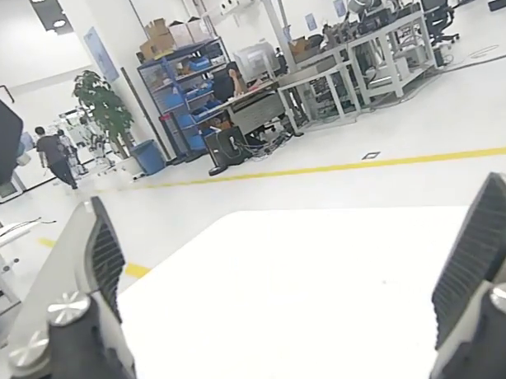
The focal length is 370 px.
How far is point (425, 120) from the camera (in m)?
3.127
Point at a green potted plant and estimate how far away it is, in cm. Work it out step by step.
Location: (102, 102)
Opposite edges: (78, 76), (132, 140)
Size in the image = sqrt((132 - 78)**2 + (140 - 76)**2) = 84 px
Physical size ~ 126.7 cm
Depth = focal length * physical size / size in the image = 370 * 126.7 / 84 = 558.1 cm
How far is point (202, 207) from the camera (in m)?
3.381
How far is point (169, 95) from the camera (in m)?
5.485
